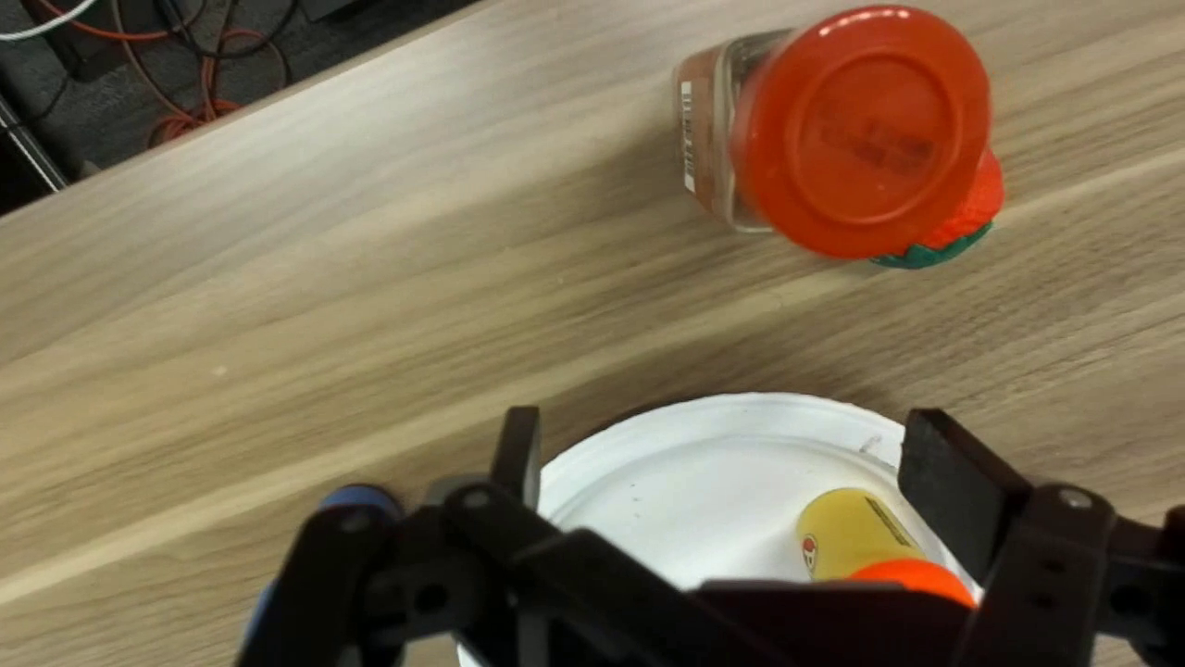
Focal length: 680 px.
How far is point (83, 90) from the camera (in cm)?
119.0
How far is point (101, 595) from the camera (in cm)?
27.9
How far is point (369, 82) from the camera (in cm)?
21.6
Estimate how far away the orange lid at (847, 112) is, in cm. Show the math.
Real size ≈ 4.4 cm
Opposite edges: (783, 47), (950, 215)
Size in the image = sqrt((950 - 783)^2 + (215 - 47)^2) = 237 px
Distance = focal length * real size / size in the image = 680 * 4.4 / 237 = 12.6 cm
